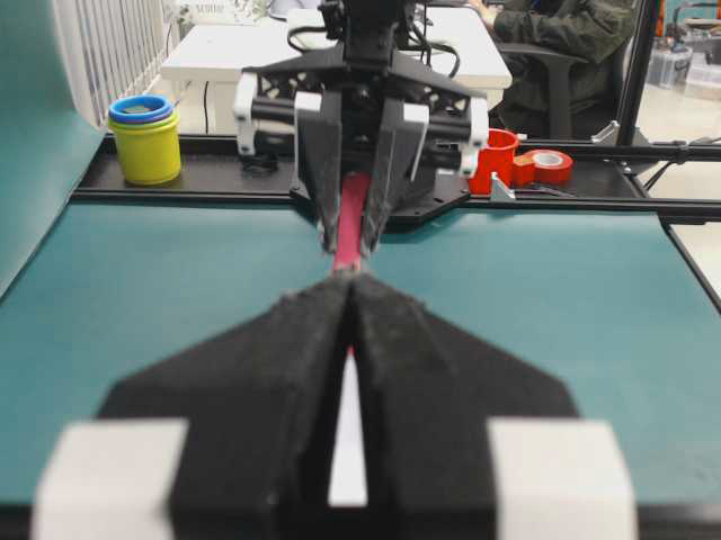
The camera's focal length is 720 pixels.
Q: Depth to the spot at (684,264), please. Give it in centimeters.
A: 72.2 centimeters, roughly.
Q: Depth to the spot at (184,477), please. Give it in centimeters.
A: 5.6 centimeters, roughly.
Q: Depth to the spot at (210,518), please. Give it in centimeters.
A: 5.4 centimeters, roughly.
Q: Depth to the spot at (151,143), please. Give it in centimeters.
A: 83.1 centimeters, roughly.
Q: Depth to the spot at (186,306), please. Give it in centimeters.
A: 64.9 centimeters, roughly.
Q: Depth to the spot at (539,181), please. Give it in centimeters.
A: 90.0 centimeters, roughly.
